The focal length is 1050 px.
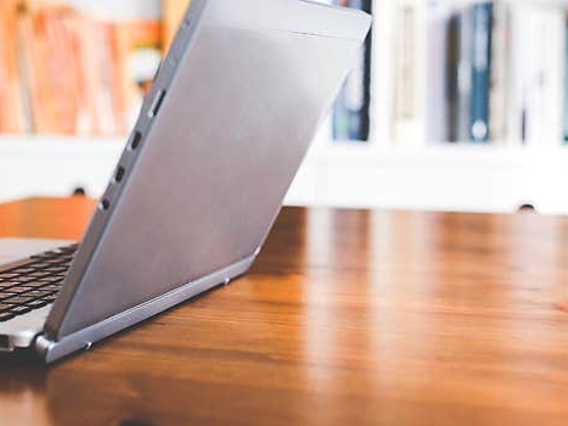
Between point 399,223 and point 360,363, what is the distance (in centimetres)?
66

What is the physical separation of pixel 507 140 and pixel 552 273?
112 cm

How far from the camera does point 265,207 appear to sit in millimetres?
857

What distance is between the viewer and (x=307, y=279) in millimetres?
853

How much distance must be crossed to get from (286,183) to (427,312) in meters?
0.20

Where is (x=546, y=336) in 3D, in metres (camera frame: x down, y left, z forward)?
(0.08, -0.16, 0.66)

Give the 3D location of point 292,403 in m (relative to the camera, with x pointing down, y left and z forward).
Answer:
(0.09, 0.00, 0.51)

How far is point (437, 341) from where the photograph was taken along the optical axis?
2.10ft

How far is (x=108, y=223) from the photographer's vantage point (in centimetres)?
54

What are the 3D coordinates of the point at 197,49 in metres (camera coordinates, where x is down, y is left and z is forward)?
(-0.09, 0.05, 0.55)

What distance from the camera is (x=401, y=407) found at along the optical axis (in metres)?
0.50

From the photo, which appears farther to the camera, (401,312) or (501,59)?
(501,59)

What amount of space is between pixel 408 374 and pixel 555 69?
60.5 inches

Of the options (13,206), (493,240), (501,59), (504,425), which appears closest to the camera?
(504,425)

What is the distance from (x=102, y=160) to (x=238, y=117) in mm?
1465

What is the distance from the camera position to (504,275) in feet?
2.91

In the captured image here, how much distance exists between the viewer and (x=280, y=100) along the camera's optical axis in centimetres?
74

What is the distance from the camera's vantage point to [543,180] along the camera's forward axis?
76.1 inches

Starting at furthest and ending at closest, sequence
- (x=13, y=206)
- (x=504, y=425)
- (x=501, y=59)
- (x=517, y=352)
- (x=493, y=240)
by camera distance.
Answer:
1. (x=501, y=59)
2. (x=13, y=206)
3. (x=493, y=240)
4. (x=517, y=352)
5. (x=504, y=425)

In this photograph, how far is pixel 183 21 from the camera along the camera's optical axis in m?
0.54

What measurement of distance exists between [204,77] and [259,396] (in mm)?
177

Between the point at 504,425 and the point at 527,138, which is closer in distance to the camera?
the point at 504,425
